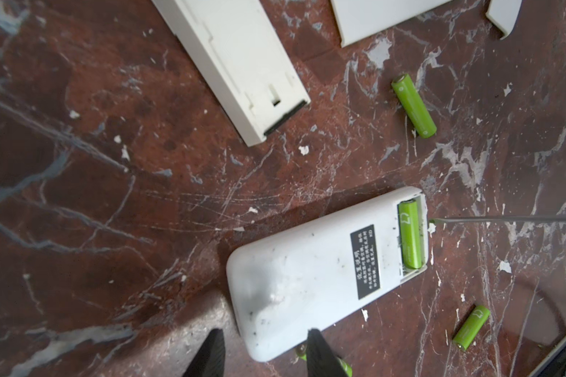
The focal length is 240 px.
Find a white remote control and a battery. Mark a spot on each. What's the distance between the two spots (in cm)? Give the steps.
White remote control: at (314, 270), depth ≈ 12.1 cm
Battery: at (471, 327), depth ≈ 21.2 cm
Gap across the image ≈ 17.0 cm
Depth gap = 21.2 - 12.1 = 9.1 cm
Total distance = sqrt(gap across the image^2 + depth gap^2) = sqrt(17.0^2 + 9.1^2) = 19.3 cm
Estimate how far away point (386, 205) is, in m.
0.140
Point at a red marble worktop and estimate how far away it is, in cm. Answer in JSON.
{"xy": [33, 177], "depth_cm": 8.7}
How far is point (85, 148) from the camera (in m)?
0.093
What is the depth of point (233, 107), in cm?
9.9
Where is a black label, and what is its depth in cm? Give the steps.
Location: (365, 261)
Edge pixels: (361, 228), (369, 294)
Apparent size = sqrt((369 - 361)^2 + (294 - 228)^2) = 66 px
True size ≈ 3.7 cm
Distance from the camera = focal length * true size / apparent size = 240 * 3.7 / 66 = 13.5 cm
